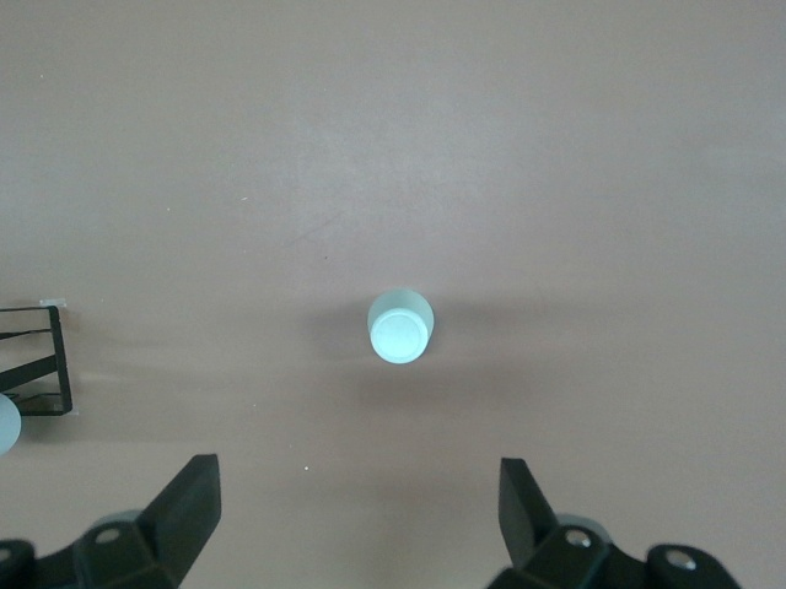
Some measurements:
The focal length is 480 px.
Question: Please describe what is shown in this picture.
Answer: A pale mint cup stands on a plain greyish surface, with part of a black frame and a pale rounded object at the left edge and two dark gripper jaws at the bottom.

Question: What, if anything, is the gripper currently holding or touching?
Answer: Nothing.

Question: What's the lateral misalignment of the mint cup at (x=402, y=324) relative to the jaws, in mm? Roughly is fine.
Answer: right by 19 millimetres

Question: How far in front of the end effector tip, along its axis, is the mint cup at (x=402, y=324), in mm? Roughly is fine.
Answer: 288 millimetres

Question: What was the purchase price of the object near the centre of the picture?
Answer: Its purchase price cannot be determined from the photo.

